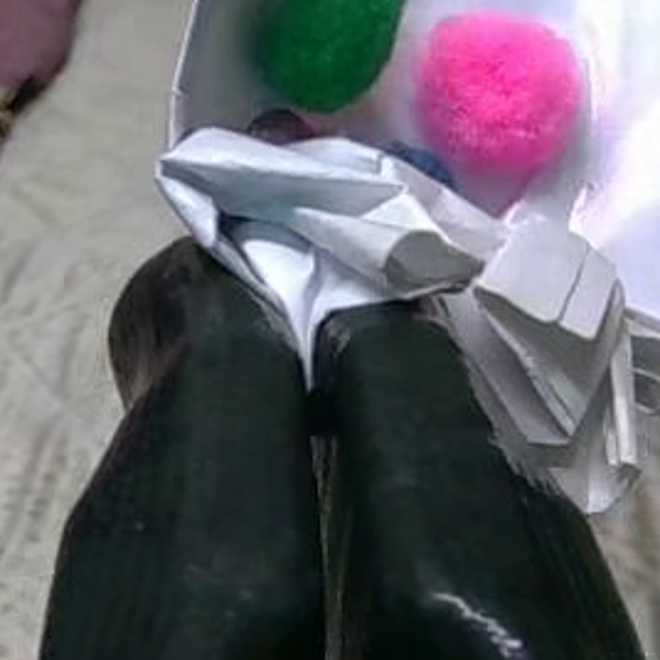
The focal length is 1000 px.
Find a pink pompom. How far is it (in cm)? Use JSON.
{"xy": [498, 92], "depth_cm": 12.1}
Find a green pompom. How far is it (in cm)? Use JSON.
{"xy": [331, 28], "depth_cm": 11.6}
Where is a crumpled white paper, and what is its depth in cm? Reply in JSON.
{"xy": [533, 195], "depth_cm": 12.3}
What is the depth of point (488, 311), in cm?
9.0
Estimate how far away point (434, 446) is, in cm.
6.7
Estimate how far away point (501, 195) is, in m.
0.12
